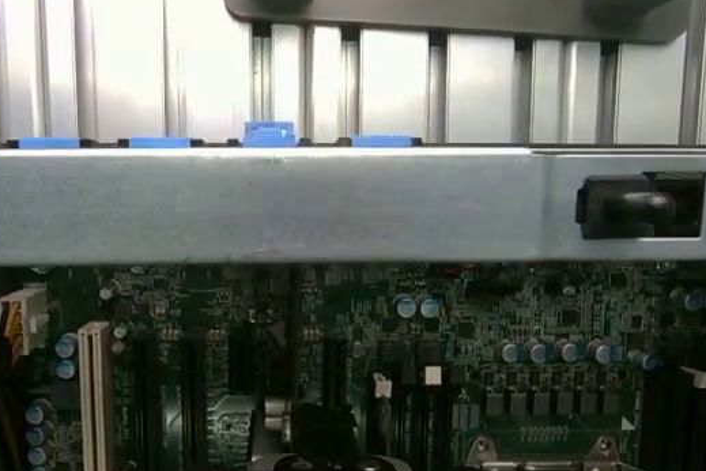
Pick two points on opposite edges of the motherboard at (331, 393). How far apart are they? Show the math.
True span ~ 27.2 cm
Opposite edges: (27, 393), (641, 393)
Apparent span = 641 - 27 = 614 px
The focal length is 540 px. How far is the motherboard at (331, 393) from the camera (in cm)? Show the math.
Distance from the camera = focal length * true span / apparent span = 540 * 27.2 / 614 = 23.9 cm
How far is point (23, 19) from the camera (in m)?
0.235
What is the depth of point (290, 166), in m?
0.077
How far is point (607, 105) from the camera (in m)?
0.245
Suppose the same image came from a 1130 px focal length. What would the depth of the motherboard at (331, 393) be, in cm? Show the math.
Distance from the camera = focal length * true span / apparent span = 1130 * 27.2 / 614 = 50.1 cm
